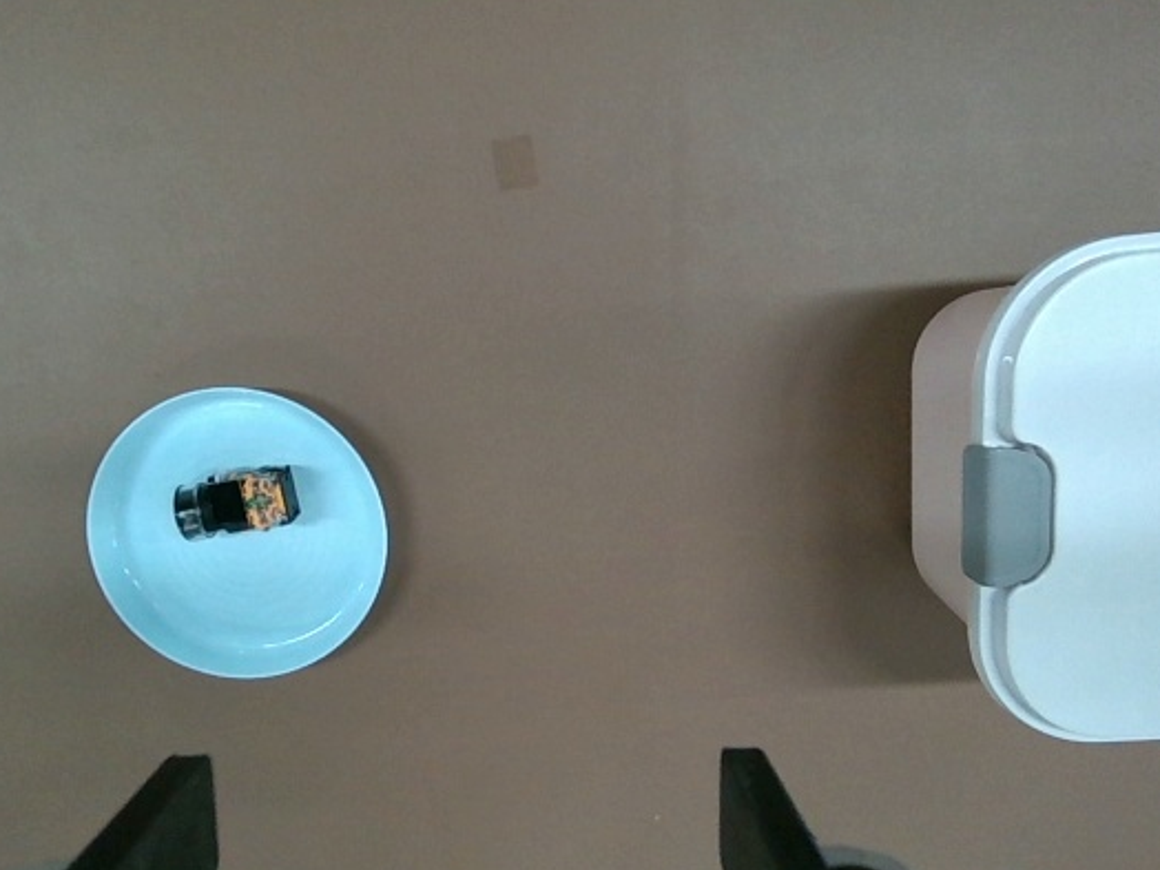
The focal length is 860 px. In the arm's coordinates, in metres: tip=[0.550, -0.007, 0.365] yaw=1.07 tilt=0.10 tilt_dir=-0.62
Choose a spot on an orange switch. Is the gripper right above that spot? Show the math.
Orange switch: pixel (242, 503)
Where the gripper would land: (517, 436)
Error right in the image ~ -0.163 m
Error up in the image ~ -0.031 m
Image right, in the arm's axes = (cos(yaw), sin(yaw)) = (cos(1.07), sin(1.07)) = (0.480, 0.877)
Image up, in the arm's axes = (-sin(yaw), cos(yaw)) = (-0.877, 0.480)
Move = error right * image right + error up * image up = -0.163 * (0.480, 0.877) + (-0.031) * (-0.877, 0.480) = (-0.051, -0.158) m
New position = tip + move = (0.550, -0.007) + (-0.051, -0.158) = (0.499, -0.165) m
Length of the move = sqrt((-0.051)**2 + (-0.158)**2) = 0.166 m
Lined up (within 0.02 m)? 0.166 >= 0.02, so no
